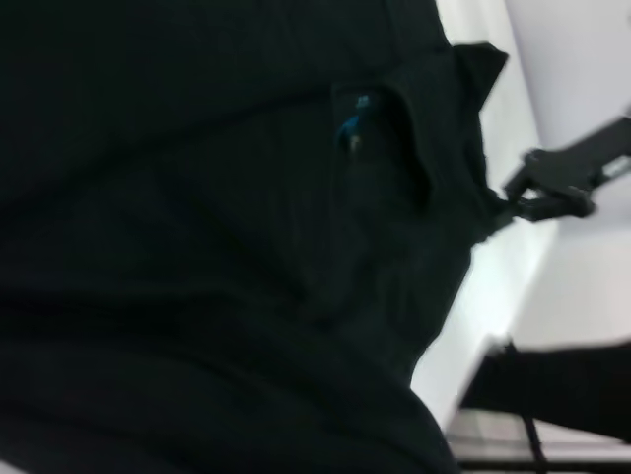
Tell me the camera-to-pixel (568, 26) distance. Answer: Measured from the camera, pixel (568, 26) is 30.5 in away.
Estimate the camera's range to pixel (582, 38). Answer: In this image, the depth of pixel (582, 38) is roughly 30.4 in.
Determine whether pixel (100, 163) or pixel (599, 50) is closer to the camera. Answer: Comparing how far pixel (100, 163) and pixel (599, 50) are from the camera, the nearer is pixel (100, 163).
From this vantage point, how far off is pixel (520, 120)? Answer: From the lens, pixel (520, 120) is about 28.9 in away.
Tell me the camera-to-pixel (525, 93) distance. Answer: The distance from the camera to pixel (525, 93) is 31.5 in.
